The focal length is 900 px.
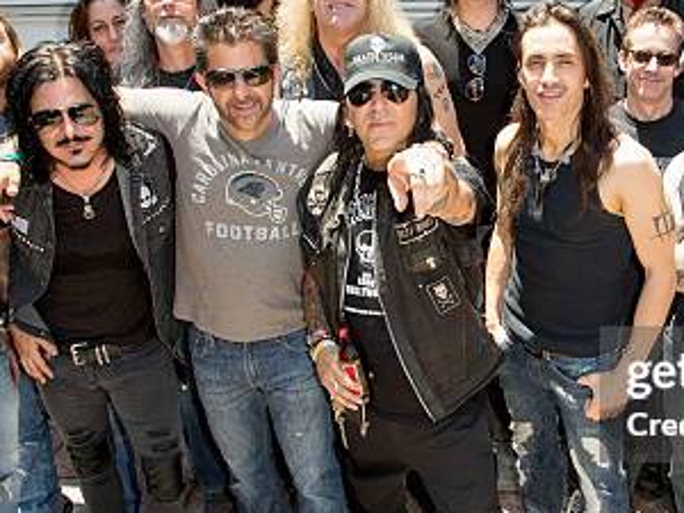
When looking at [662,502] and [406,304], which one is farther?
[662,502]

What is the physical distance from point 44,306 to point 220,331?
62 centimetres

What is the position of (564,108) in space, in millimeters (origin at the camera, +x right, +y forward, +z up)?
(686, 2725, 459)

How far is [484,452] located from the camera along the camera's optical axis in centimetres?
296

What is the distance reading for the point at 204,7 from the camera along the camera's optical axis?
4.20 m

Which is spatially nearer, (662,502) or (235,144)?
(235,144)

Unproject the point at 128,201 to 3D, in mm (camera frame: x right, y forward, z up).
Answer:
(-716, 3226, 188)

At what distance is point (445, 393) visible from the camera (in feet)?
9.47

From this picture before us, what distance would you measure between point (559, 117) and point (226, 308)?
4.37ft

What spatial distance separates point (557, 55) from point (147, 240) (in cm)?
154

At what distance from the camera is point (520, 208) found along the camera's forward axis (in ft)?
9.58

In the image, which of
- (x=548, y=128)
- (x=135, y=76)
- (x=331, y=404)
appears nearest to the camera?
(x=548, y=128)

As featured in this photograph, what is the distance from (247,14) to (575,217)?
1288 mm

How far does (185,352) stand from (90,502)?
30.6 inches

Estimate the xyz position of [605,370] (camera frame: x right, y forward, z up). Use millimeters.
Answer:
(849, 2843, -370)

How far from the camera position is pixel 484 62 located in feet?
13.3

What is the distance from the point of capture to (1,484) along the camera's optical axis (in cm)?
353

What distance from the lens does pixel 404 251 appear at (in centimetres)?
282

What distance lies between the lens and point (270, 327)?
3.24 m

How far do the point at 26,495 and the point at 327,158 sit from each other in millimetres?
2337

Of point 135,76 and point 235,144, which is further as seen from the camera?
point 135,76

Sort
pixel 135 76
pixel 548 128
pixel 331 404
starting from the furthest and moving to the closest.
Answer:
pixel 135 76 → pixel 331 404 → pixel 548 128

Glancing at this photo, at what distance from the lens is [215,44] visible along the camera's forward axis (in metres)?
3.04
